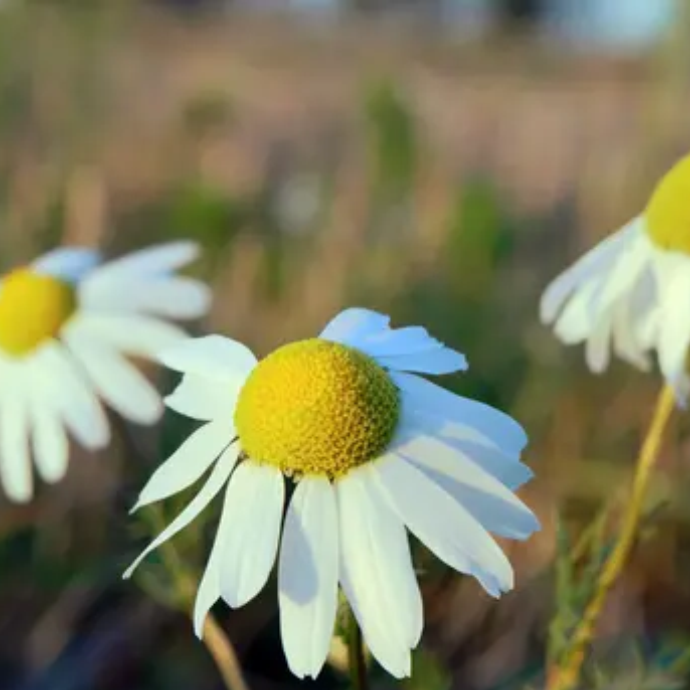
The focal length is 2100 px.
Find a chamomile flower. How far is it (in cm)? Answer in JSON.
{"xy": [342, 479], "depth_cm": 11.7}
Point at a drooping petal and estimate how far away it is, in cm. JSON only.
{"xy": [379, 576], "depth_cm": 11.2}
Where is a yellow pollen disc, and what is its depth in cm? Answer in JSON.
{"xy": [316, 409], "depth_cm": 11.6}
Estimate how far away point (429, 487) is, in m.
0.114
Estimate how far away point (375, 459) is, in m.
0.117
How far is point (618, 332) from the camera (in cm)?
13.8
